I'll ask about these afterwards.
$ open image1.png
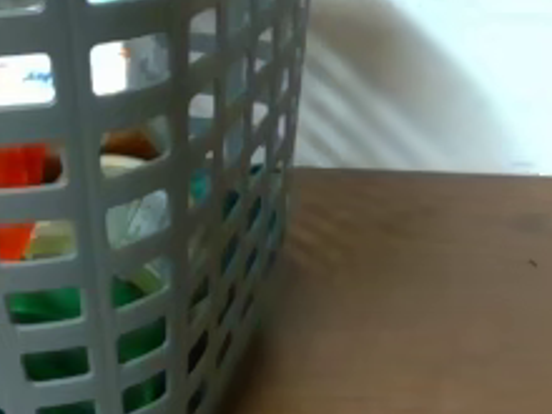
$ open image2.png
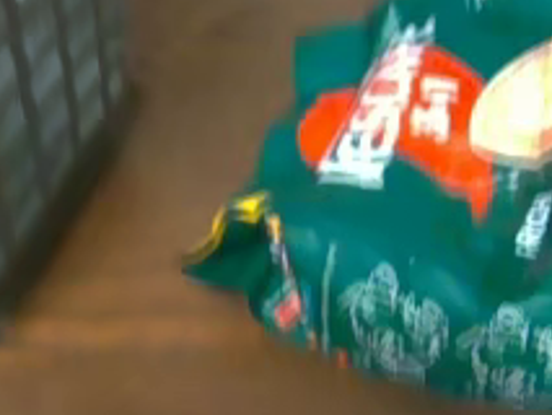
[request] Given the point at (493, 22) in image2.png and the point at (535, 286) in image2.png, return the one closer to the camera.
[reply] the point at (535, 286) in image2.png
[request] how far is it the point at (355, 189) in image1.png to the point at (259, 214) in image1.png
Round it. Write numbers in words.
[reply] twenty-five centimetres
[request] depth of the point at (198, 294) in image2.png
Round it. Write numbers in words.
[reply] thirty-eight centimetres
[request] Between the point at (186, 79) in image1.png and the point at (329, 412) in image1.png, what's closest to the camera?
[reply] the point at (186, 79) in image1.png
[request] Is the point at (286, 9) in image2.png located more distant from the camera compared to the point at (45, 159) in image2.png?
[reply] yes
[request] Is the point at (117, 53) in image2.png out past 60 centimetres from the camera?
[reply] no
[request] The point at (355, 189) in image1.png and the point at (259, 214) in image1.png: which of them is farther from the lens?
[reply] the point at (355, 189) in image1.png
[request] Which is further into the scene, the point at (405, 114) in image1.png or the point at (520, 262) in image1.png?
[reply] the point at (405, 114) in image1.png
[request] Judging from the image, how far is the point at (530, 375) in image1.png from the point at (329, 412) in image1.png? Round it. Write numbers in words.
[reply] eleven centimetres
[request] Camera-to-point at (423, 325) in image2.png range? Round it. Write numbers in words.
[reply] thirty-one centimetres
